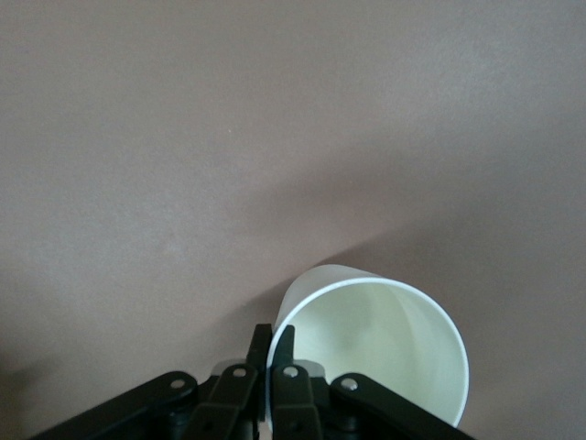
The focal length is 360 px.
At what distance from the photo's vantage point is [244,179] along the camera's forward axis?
0.223 m

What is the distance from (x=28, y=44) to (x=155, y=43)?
76mm

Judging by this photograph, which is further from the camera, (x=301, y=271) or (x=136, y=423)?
(x=301, y=271)

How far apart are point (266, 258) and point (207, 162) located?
71 millimetres

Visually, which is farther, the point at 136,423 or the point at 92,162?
the point at 92,162

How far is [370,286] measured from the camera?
206 millimetres

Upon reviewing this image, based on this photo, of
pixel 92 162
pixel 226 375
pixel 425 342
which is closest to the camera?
pixel 226 375

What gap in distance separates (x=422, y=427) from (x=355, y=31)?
0.708 feet

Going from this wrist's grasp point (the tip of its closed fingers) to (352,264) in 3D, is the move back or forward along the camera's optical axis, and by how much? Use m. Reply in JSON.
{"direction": "forward", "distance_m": 0.063}

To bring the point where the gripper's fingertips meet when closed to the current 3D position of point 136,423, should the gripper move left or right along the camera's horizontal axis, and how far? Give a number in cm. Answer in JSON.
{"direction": "left", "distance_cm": 3.3}

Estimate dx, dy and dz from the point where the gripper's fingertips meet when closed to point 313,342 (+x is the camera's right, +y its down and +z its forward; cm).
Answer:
(2.1, 0.8, 4.6)

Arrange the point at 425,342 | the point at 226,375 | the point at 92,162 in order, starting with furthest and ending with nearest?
the point at 92,162 > the point at 425,342 > the point at 226,375

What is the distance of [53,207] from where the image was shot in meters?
0.221

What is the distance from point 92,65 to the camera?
0.217 m

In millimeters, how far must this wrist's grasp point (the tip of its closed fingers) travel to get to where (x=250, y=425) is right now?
57

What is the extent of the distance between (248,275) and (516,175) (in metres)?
0.184

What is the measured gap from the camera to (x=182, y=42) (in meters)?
0.218

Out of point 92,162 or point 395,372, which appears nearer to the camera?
point 395,372

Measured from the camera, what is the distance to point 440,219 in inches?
8.96

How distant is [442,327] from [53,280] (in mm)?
228

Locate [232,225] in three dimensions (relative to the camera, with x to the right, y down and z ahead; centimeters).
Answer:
(-4.0, 0.1, 22.4)

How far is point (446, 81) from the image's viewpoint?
22.3 cm

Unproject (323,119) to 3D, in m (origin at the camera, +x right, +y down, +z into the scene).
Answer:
(0.017, -0.065, 0.222)

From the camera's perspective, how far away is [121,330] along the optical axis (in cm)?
22.5

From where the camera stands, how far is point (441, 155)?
22.6cm

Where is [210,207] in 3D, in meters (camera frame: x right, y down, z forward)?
(-0.054, -0.010, 0.223)

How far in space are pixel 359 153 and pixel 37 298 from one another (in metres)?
0.224
